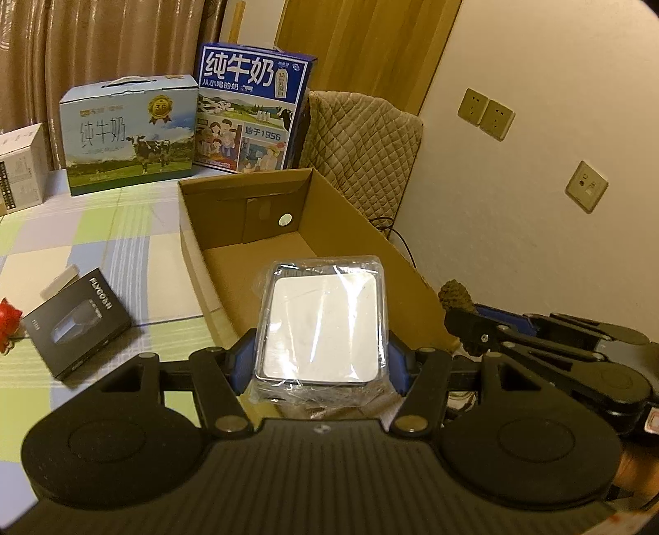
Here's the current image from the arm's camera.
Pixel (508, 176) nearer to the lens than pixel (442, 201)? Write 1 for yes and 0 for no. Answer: 1
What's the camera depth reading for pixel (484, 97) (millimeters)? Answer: 652
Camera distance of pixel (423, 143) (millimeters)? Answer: 878
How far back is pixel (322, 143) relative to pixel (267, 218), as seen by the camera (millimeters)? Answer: 244
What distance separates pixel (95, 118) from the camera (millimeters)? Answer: 389
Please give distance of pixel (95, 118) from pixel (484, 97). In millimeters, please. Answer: 894
